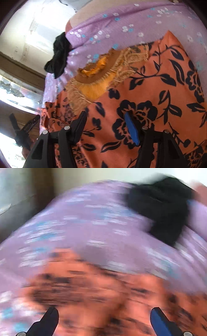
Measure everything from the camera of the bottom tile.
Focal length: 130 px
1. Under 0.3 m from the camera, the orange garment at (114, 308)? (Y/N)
Y
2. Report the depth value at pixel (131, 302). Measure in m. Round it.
roughly 0.17 m
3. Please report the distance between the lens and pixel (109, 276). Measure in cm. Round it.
roughly 20 cm
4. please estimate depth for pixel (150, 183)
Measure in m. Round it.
roughly 0.45 m
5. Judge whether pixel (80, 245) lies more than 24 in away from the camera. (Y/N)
N
